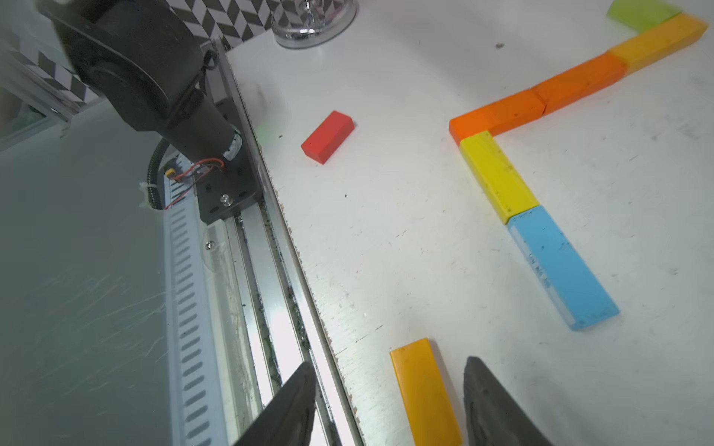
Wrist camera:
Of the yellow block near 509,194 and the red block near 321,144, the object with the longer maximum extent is the yellow block.
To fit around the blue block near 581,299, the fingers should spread 3.2 cm.
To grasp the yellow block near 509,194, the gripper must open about 3.3 cm.
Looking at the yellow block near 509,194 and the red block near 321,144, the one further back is the red block.
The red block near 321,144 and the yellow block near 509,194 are 19.6 cm apart.
